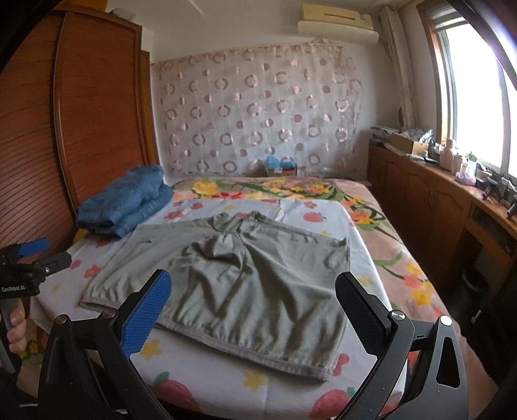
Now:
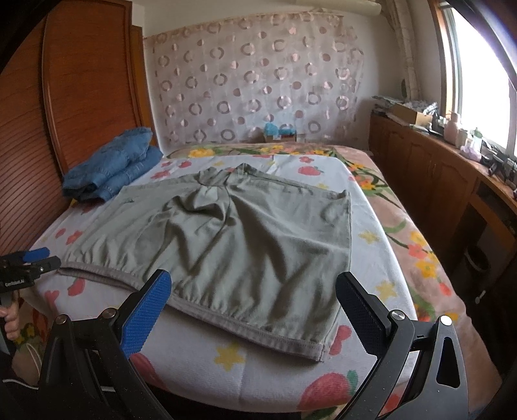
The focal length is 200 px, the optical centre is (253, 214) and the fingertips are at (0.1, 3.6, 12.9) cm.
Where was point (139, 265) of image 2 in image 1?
[168, 307]
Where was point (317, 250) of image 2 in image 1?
[322, 296]
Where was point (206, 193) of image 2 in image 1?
[223, 241]
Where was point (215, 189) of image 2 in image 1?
[230, 237]
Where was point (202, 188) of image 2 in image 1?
[219, 236]
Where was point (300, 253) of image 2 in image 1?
[308, 298]
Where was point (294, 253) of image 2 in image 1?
[303, 298]
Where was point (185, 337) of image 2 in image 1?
[217, 367]
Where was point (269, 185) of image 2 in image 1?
[278, 234]
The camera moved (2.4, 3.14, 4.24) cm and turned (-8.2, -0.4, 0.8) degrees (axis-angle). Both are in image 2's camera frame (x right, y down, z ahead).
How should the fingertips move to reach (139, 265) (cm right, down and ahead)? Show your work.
Same point in image 1: (168, 307)
Lens distortion: too large to triangulate
Depth ≈ 20.5 cm
Right of the camera ≈ -13.5 cm
Down from the camera ≈ 6.1 cm
Offset = (right, down, depth) - fingertips = (-13.5, 6.1, 20.5) - (0.1, 3.6, 12.9) = (-13.6, 2.5, 7.6) cm
If I closed now, would that point be between the fingertips? no
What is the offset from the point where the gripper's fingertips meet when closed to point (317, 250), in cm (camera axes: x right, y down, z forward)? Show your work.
Same point in image 1: (322, 296)
Lens distortion: too large to triangulate
Depth ≈ 19.7 cm
Right of the camera ≈ 6.7 cm
Down from the camera ≈ 3.8 cm
Offset = (right, down, depth) - fingertips = (6.7, 3.8, 19.7) - (0.1, 3.6, 12.9) = (6.6, 0.2, 6.8) cm
If I closed now, would that point be between the fingertips? no
